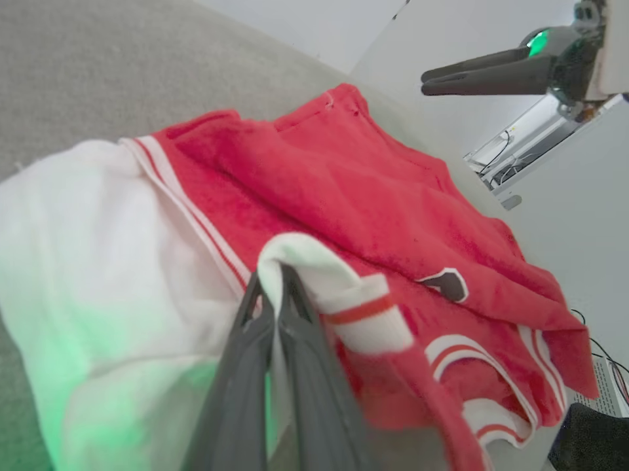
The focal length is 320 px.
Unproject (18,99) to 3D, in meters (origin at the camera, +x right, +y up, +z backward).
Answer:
(-0.099, 0.046, -0.093)

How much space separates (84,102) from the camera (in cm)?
10.8

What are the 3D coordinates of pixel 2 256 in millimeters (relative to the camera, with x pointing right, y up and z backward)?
(-80, -6, -72)

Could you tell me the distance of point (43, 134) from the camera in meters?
0.093

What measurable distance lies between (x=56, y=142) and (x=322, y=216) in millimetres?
111

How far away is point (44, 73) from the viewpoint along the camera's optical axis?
0.339ft

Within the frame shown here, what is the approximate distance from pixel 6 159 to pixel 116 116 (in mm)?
42

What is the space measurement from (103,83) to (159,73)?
3.1 cm

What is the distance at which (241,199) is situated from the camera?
14.7cm

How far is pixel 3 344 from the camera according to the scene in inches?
2.62

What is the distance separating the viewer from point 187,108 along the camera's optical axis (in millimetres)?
144

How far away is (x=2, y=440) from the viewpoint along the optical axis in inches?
2.36

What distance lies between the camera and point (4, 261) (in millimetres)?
72

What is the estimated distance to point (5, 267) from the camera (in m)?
0.072

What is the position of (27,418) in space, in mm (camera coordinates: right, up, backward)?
(-65, -42, -64)

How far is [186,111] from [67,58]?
0.050 meters
